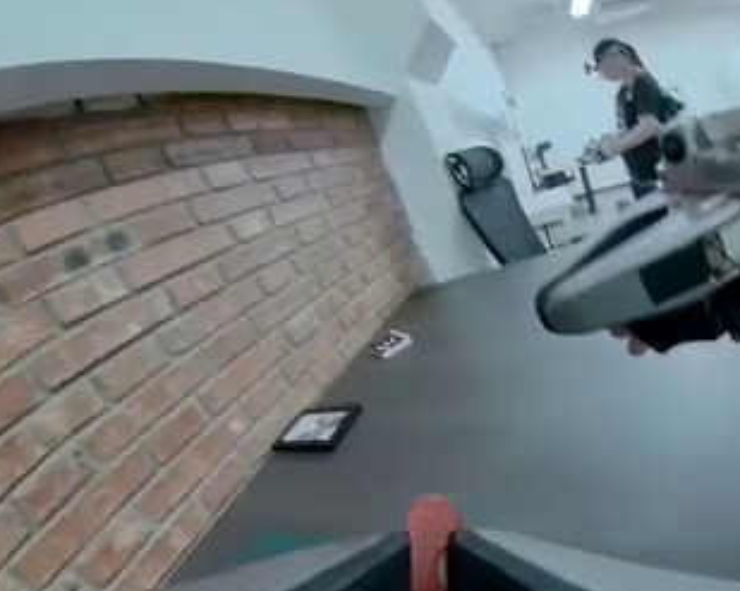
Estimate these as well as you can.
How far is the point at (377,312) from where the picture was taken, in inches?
40.2in
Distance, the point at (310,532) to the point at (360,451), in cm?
14.9cm
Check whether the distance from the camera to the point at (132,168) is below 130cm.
yes
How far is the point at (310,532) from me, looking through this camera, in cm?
39.9cm
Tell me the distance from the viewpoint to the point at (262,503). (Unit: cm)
48.6cm
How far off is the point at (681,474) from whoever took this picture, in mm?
249mm
